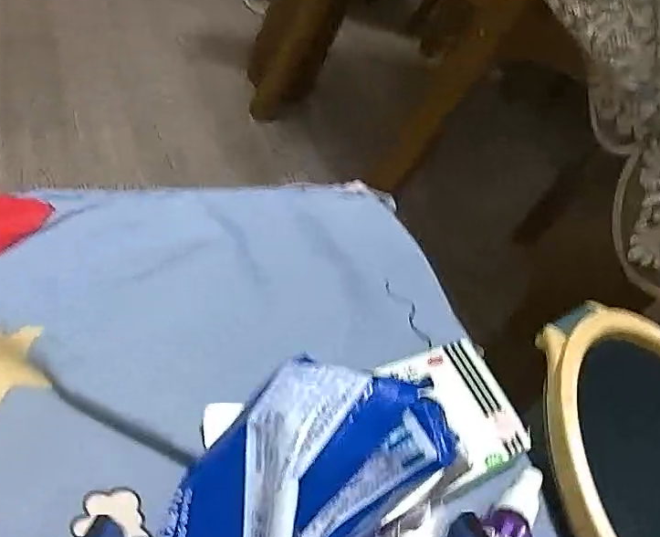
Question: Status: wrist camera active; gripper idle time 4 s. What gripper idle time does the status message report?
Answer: 4 seconds.

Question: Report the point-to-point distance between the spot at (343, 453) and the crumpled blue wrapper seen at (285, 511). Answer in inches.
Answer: 1.1

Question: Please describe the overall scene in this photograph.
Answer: The photograph shows a light blue fabric-covered surface holding a crumpled blue and white package, a white box with dark stripes and a container with a white tip. Beyond the surface are a greyish-brown floor, wooden furniture legs and some lacy fabric. A dark object with a gold-coloured rim is partly visible at one side.

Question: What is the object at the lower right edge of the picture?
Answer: It is a dark, rounded object with a gold-coloured rim, of which only part is visible.

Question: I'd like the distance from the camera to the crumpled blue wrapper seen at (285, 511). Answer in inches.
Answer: 6.5

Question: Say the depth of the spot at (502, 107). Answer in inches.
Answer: 55.7

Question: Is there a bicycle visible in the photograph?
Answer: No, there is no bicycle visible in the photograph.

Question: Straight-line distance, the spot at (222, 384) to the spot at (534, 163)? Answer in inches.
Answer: 45.1

